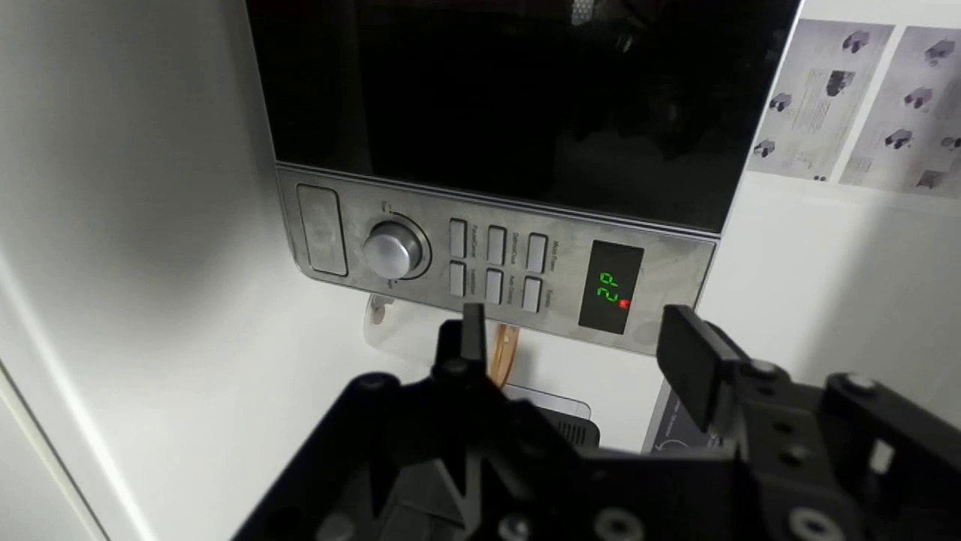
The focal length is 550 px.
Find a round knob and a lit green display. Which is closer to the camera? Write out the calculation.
Round knob: at (393, 252), depth ≈ 30.7 cm
Lit green display: at (612, 285), depth ≈ 27.6 cm
Depths: 27.6 < 30.7
Answer: lit green display
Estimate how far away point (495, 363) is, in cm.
51.2
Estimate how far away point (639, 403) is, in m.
0.949
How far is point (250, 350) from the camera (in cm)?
37.0
